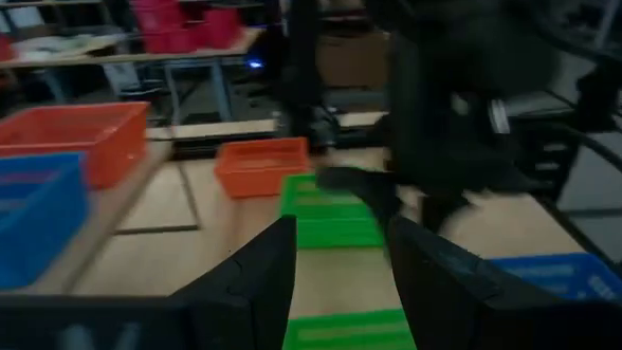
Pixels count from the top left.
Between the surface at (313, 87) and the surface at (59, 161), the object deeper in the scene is the surface at (313, 87).
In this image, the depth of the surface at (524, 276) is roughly 13.9 inches.
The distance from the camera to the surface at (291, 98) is 25.0 inches.
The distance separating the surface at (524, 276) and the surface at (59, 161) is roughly 18.1 inches.
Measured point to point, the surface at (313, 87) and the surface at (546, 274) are 17.6 inches apart.
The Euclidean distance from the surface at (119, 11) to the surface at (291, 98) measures 140.4 inches.
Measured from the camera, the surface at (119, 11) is 131.2 inches away.
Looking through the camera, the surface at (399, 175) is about 11.0 inches away.
